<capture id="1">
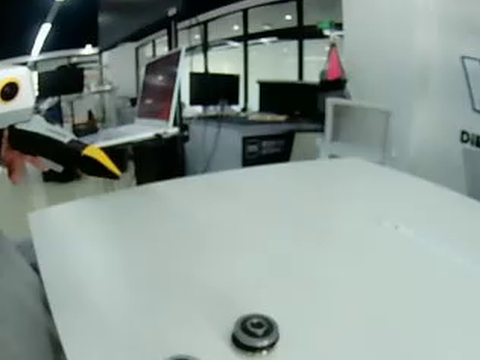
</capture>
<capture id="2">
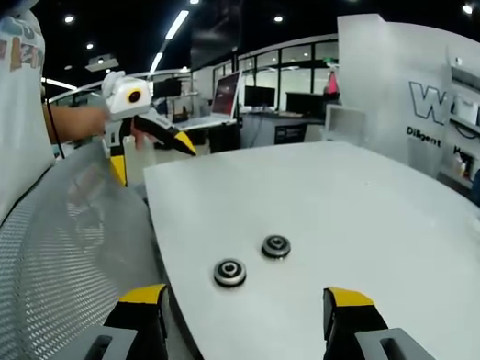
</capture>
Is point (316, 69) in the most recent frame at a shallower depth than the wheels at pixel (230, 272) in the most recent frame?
No
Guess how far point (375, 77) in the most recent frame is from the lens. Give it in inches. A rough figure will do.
68
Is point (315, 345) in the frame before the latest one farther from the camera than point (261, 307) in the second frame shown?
Yes
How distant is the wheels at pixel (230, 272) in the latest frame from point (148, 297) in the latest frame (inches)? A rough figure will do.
6
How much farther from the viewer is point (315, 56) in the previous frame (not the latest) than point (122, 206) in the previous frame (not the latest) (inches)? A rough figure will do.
112
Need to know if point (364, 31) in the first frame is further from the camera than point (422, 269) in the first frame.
Yes
